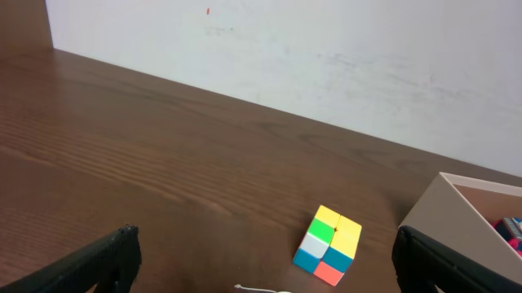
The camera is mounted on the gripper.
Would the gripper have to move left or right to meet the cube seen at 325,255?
right
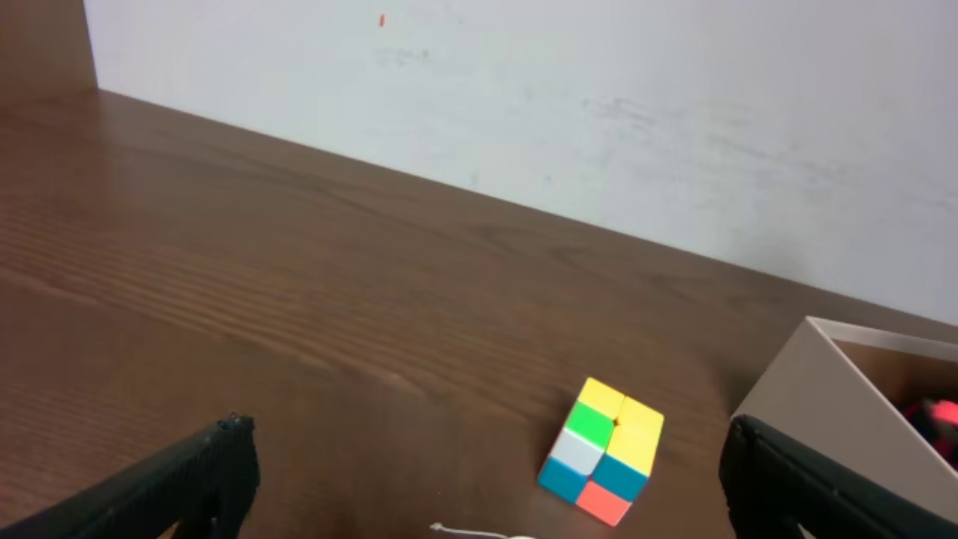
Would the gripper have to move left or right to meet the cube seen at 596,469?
right
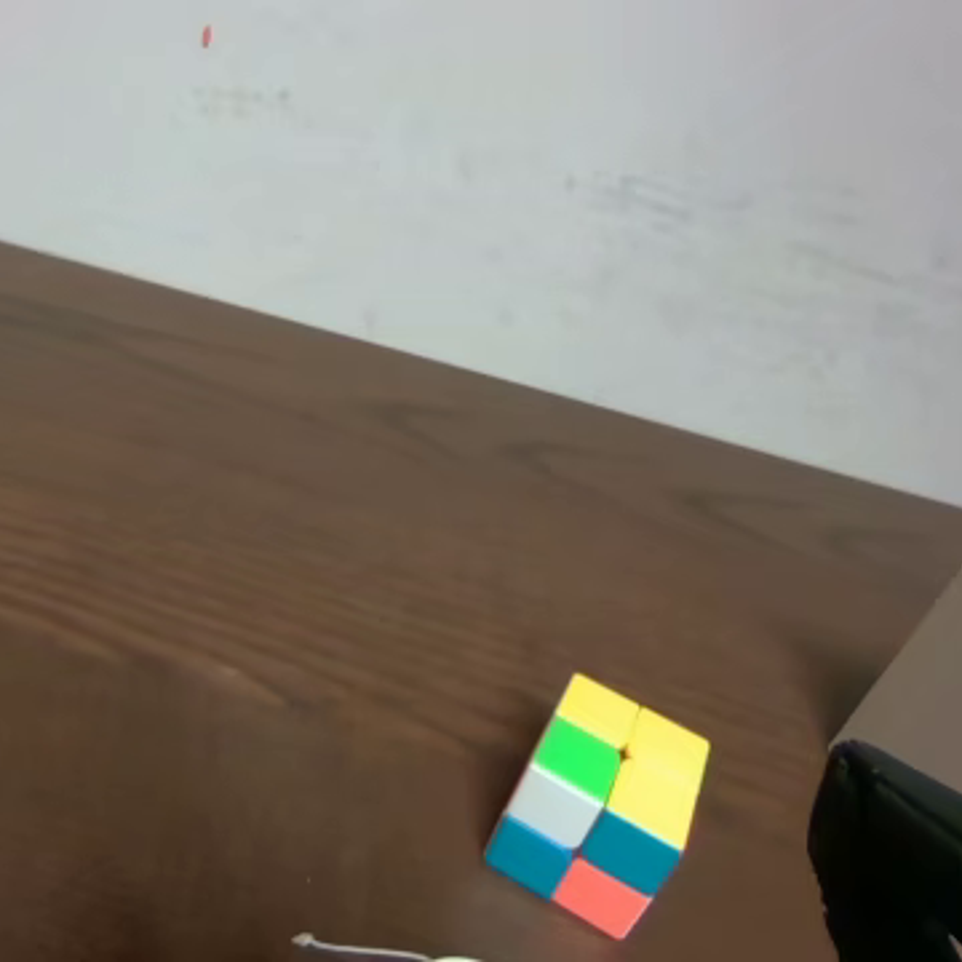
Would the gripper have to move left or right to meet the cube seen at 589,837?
right
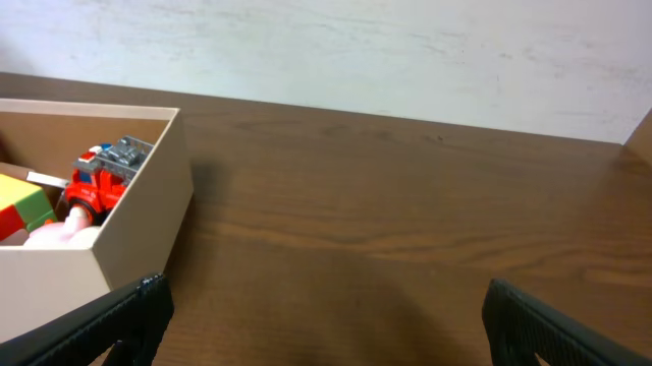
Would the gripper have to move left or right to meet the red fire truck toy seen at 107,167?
left
